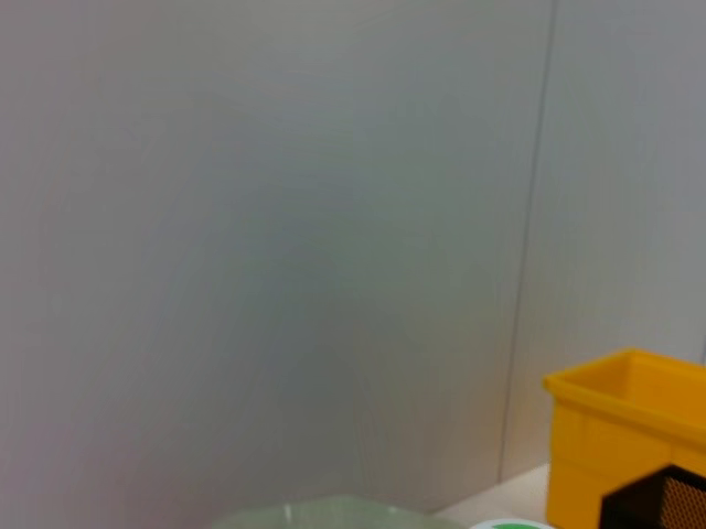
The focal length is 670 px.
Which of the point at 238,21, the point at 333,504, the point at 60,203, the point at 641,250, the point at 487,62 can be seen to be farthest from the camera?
the point at 641,250

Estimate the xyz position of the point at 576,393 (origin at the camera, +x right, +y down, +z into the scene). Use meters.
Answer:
(0.162, 0.089, 0.476)

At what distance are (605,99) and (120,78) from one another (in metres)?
0.427

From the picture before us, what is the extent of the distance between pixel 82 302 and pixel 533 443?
0.436 meters

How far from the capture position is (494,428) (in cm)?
56.7

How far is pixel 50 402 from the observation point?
1.063ft

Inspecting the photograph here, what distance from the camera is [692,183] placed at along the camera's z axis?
0.726 m

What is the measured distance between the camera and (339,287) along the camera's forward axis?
1.396ft

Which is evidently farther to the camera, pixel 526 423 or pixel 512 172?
pixel 526 423

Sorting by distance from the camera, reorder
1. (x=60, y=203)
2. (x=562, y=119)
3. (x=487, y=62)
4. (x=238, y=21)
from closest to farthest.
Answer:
(x=60, y=203) < (x=238, y=21) < (x=487, y=62) < (x=562, y=119)

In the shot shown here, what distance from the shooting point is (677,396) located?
0.553 meters

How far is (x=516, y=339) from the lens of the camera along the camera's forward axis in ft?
1.853

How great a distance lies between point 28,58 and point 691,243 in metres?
0.698

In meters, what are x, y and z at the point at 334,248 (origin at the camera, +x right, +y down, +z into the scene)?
(-0.007, -0.012, 0.417)

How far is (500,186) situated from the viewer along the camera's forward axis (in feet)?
1.680

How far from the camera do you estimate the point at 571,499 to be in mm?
498

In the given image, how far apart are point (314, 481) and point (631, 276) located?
15.93 inches

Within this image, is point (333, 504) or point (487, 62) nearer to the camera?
point (333, 504)

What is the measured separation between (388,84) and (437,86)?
4.4 cm

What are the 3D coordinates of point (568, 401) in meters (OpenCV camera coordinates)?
(0.160, 0.097, 0.487)

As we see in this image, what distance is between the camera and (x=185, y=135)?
341mm

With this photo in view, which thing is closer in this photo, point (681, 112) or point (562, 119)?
point (562, 119)

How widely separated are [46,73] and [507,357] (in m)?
0.408
